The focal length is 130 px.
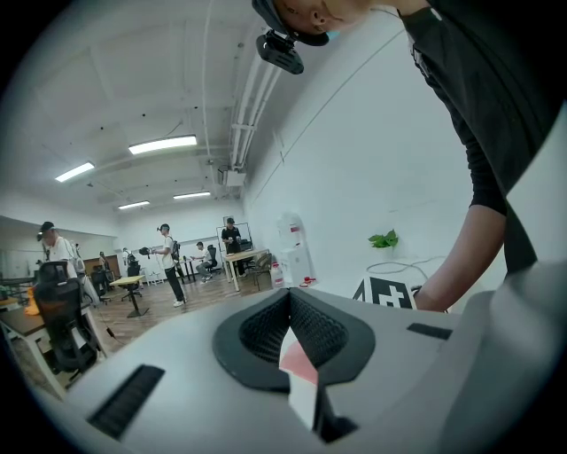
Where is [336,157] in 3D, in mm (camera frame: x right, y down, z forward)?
(453, -617, 1101)

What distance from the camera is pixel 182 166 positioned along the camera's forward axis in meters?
3.02

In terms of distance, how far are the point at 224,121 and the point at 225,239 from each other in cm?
283.2

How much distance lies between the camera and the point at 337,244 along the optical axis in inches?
49.98

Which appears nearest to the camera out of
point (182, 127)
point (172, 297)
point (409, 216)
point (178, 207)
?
point (409, 216)

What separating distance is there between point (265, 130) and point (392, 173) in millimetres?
2545

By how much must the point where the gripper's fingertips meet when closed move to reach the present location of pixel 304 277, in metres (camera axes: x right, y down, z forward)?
(0.204, 0.570, 1.401)

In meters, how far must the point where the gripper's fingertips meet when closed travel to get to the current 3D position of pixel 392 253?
1.00

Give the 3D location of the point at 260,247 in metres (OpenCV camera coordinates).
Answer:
(-0.794, 0.684, 3.969)

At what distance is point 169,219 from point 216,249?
2.25 m

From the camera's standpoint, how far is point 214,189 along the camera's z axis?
4254mm

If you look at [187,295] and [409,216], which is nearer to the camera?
[409,216]

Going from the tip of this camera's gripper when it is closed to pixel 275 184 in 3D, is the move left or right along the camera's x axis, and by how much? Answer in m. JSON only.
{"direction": "left", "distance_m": 0.190}

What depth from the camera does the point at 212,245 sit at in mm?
4582

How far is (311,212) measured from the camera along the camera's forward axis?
1.56 m

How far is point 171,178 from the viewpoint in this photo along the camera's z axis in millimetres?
3299

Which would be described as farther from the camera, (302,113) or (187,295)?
(187,295)

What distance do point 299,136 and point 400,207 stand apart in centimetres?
138.5

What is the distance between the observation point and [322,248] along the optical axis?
1.47 meters

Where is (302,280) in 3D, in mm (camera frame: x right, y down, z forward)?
(206, 703, 1617)

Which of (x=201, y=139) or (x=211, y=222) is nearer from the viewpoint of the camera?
(x=201, y=139)

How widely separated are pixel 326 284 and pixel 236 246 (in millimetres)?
3279

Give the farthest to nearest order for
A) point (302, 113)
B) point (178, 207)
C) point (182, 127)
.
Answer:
1. point (178, 207)
2. point (182, 127)
3. point (302, 113)

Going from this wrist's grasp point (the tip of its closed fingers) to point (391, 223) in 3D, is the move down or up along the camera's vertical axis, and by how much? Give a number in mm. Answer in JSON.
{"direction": "up", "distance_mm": 68}

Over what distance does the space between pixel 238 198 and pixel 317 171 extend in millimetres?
4884

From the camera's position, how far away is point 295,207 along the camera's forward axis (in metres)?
1.85

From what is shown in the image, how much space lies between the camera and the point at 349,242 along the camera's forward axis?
113.0 cm
